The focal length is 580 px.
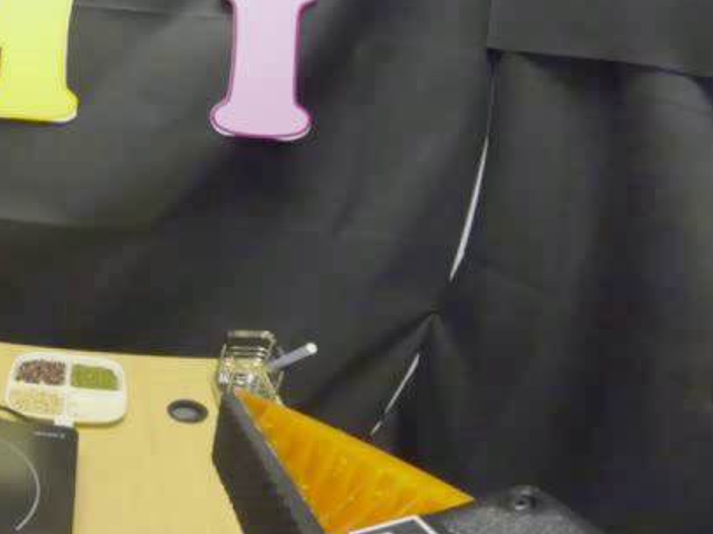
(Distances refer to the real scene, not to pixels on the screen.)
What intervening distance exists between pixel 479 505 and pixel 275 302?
898 millimetres

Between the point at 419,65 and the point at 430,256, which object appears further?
the point at 430,256

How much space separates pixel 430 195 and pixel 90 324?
65.0cm

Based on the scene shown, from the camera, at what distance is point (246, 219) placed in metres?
0.91

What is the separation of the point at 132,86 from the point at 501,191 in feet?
2.22

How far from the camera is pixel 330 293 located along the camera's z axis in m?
1.02

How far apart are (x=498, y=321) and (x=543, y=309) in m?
0.10

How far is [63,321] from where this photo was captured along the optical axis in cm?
83.0

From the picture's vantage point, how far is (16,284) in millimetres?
773

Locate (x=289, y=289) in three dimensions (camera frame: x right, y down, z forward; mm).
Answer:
(-116, 43, 984)

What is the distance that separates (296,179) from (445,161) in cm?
29.5

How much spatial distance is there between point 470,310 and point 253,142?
1.760ft

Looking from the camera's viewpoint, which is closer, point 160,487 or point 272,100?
point 160,487

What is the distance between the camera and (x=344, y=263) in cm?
101.0

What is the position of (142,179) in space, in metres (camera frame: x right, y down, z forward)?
(-0.326, -0.153, 0.809)

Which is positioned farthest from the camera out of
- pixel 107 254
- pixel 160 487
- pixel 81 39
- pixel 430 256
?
pixel 430 256

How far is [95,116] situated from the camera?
750mm

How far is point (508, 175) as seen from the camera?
3.276ft

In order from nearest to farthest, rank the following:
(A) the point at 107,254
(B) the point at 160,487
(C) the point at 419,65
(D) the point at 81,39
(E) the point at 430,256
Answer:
(B) the point at 160,487 → (D) the point at 81,39 → (A) the point at 107,254 → (C) the point at 419,65 → (E) the point at 430,256

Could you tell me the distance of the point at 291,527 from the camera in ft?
0.33

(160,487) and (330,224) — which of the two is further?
(330,224)

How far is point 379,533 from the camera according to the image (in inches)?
3.58

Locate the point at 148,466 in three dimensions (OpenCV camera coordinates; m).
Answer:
(-0.203, 0.255, 0.563)
